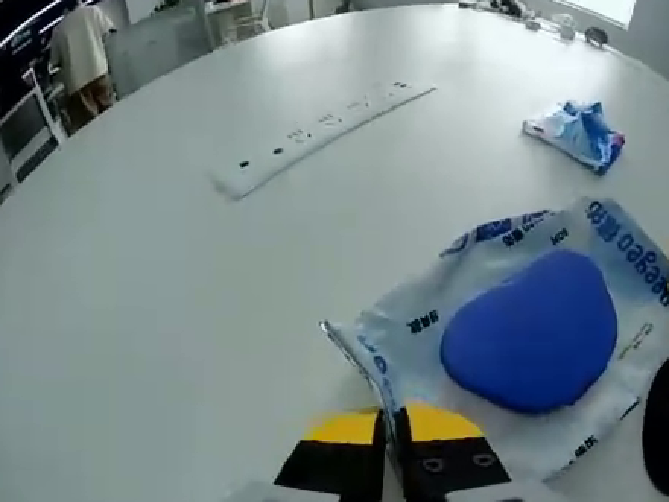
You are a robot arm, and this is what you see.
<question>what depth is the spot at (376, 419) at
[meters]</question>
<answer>0.097 meters</answer>
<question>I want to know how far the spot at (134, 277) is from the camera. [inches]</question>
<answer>8.5 inches</answer>
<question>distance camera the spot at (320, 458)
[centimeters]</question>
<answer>7.6 centimeters</answer>
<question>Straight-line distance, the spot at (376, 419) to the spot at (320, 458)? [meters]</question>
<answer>0.028 meters</answer>
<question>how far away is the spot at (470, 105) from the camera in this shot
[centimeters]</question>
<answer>33.1 centimeters</answer>
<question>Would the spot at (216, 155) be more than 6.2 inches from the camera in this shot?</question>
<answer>yes</answer>
